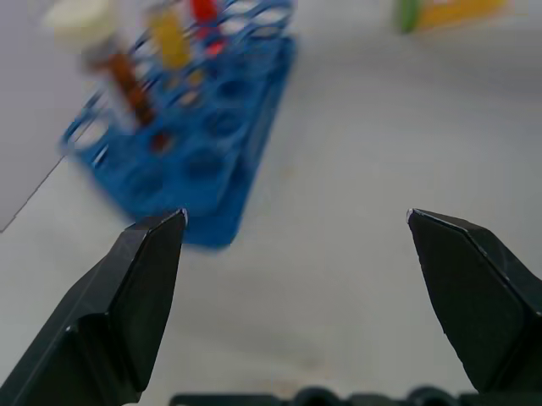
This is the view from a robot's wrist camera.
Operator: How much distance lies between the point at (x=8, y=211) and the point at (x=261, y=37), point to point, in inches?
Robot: 10.0 inches
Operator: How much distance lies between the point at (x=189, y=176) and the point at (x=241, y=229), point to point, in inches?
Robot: 1.9 inches
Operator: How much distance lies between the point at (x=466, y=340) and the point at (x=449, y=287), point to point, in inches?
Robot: 0.5 inches
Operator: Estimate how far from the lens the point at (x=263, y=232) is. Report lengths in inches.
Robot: 8.6 inches
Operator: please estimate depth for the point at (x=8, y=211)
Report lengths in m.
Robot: 0.265 metres
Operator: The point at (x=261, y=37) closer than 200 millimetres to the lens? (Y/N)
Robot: N
